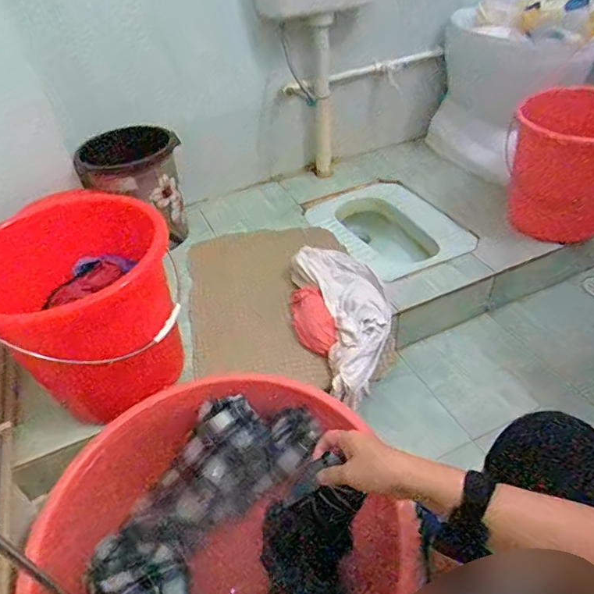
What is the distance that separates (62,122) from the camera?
49.89 inches

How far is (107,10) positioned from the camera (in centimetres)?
130.0

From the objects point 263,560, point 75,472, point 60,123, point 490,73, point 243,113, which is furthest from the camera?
point 243,113

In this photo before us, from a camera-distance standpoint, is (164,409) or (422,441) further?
(422,441)

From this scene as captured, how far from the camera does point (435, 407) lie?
1.03 m

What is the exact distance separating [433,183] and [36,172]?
1291 mm

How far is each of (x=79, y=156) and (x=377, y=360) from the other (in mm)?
886

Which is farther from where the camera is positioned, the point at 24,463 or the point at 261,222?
the point at 261,222

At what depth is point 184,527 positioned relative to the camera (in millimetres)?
733

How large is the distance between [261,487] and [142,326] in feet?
1.15

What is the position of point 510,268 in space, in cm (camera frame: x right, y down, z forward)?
(56.2, -7.4, 121.6)

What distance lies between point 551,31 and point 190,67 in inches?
39.80

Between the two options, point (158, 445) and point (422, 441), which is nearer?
point (158, 445)

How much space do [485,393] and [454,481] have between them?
76.7 centimetres

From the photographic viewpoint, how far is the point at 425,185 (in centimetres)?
174.8

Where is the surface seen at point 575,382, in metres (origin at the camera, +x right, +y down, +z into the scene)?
(0.678, 0.209, 1.121)

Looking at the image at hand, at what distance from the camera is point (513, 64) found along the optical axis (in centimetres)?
132.0

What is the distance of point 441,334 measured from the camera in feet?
4.11

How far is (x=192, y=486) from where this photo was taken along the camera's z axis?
30.72 inches

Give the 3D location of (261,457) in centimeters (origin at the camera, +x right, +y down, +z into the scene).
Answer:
(-6.4, 28.4, 81.5)

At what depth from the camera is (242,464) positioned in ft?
2.63

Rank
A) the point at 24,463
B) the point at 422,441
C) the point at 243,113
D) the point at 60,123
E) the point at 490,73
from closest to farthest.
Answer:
1. the point at 24,463
2. the point at 422,441
3. the point at 60,123
4. the point at 490,73
5. the point at 243,113

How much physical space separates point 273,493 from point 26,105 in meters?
1.14
